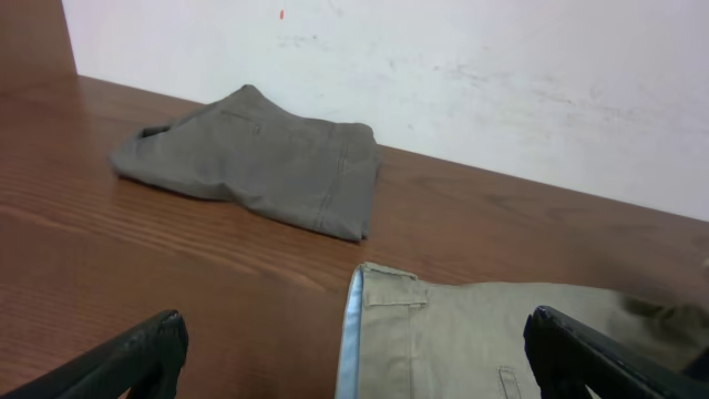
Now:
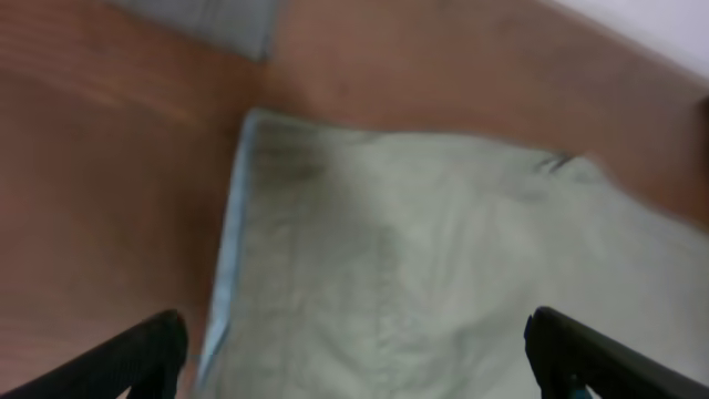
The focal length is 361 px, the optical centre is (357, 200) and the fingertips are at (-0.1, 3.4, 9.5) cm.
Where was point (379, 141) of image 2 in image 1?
[471, 287]
